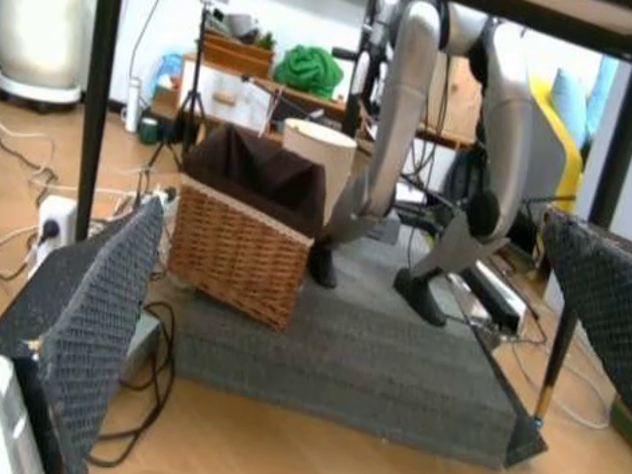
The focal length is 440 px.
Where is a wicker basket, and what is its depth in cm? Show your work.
Position in the image: (234, 251)
Opposite edges: (176, 224), (298, 285)
Apparent size = √((298 - 176)² + (285 - 224)²) = 136 px
True size ≈ 28.6 cm
Distance = focal length × true size / apparent size = 440 × 28.6 / 136 = 92.5 cm
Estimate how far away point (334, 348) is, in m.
0.973
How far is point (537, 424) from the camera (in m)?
1.116
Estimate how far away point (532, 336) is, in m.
1.601
